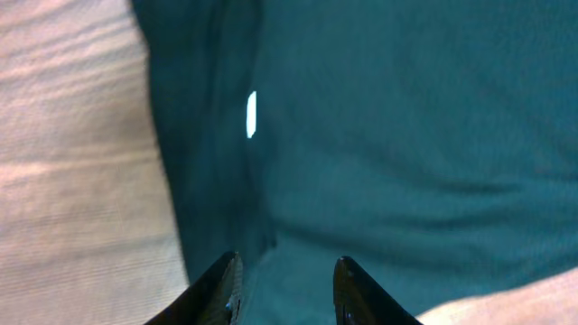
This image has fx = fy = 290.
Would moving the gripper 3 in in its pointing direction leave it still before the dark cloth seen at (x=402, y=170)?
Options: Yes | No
Yes
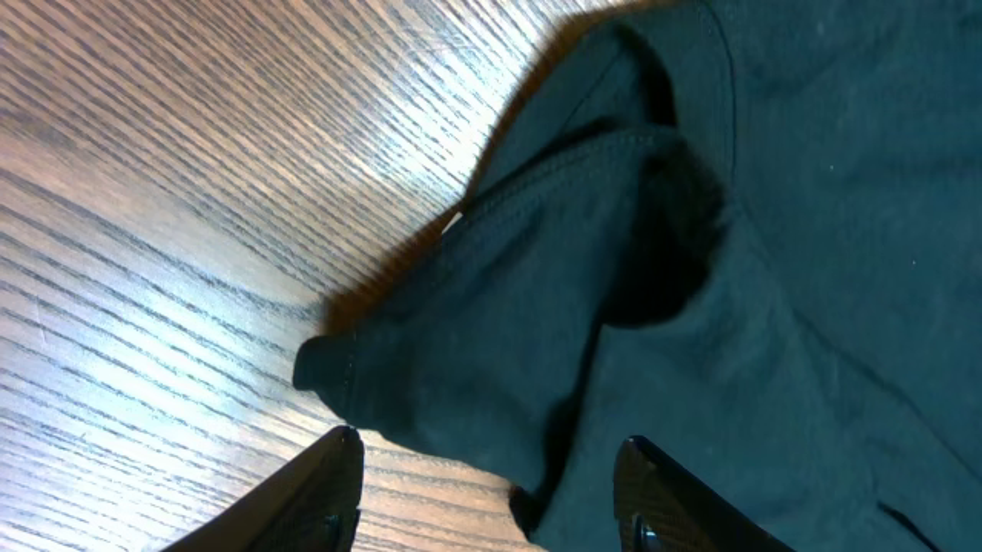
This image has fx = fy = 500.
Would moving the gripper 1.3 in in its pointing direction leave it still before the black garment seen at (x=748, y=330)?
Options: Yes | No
Yes
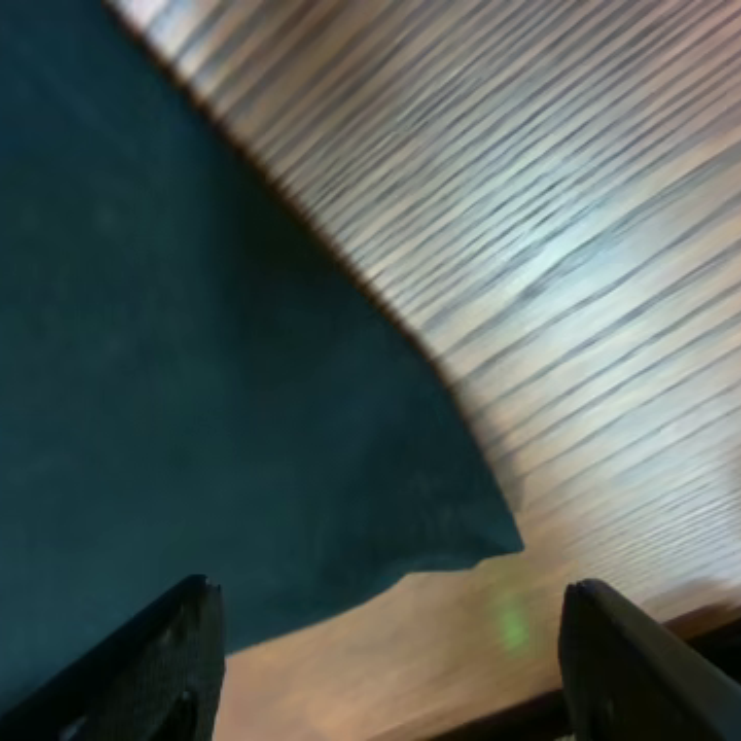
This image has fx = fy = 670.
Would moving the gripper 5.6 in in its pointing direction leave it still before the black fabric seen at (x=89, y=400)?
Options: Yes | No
No
